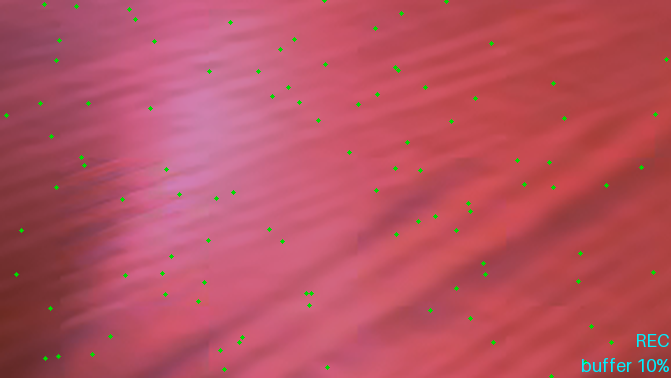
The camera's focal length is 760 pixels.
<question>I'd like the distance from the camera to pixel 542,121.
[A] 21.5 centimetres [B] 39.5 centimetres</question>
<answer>A</answer>
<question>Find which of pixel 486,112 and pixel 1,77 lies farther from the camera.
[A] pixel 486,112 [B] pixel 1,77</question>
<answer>A</answer>
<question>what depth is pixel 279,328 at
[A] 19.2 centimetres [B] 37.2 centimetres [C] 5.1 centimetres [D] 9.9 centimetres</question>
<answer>A</answer>
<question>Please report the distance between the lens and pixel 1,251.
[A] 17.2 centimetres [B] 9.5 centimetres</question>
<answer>A</answer>
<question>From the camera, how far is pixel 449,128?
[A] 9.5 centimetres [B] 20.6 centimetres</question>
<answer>B</answer>
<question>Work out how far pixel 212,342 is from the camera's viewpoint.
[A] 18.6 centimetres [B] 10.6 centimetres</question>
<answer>A</answer>
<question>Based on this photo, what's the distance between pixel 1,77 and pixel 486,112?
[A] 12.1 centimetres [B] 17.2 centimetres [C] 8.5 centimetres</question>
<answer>A</answer>
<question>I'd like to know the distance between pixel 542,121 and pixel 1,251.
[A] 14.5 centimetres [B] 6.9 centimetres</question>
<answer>A</answer>
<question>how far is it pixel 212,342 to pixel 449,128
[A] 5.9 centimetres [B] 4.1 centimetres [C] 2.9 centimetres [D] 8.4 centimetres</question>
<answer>D</answer>
